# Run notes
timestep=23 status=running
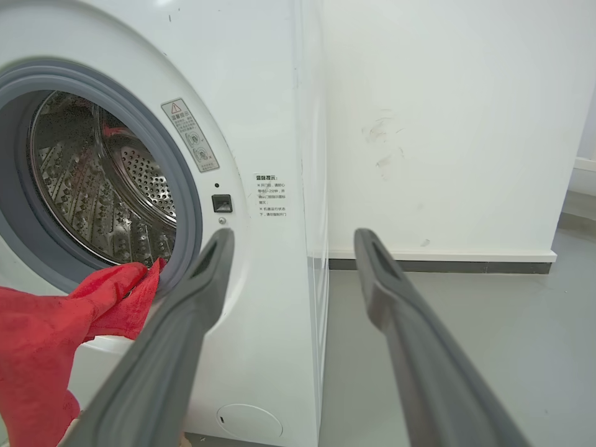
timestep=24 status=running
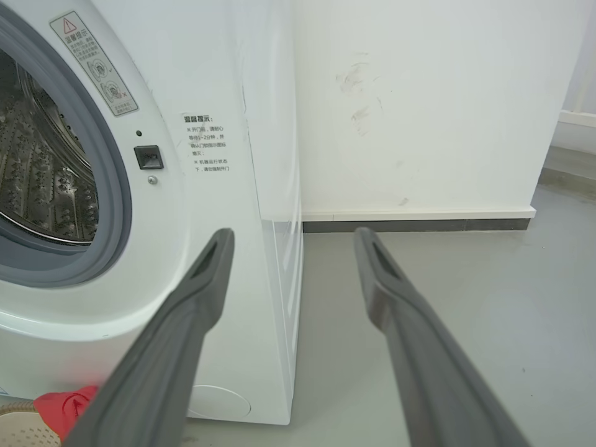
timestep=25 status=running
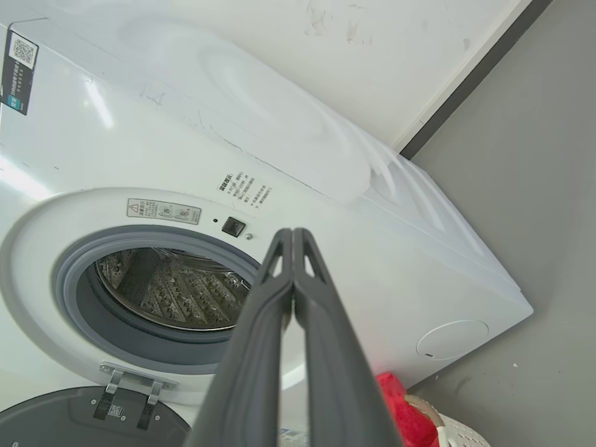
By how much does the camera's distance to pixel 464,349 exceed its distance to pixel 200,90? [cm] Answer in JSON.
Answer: {"answer_cm": 18.1}
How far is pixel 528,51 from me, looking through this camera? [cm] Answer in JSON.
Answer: {"answer_cm": 72.2}
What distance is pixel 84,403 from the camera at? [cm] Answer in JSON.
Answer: {"answer_cm": 49.3}
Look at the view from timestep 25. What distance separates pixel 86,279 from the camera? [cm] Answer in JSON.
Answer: {"answer_cm": 46.9}
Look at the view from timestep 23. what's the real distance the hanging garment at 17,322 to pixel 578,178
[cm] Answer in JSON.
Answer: {"answer_cm": 180.2}
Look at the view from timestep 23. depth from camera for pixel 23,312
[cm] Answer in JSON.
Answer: {"answer_cm": 26.5}
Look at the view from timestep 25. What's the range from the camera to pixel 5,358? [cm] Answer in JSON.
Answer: {"answer_cm": 49.3}
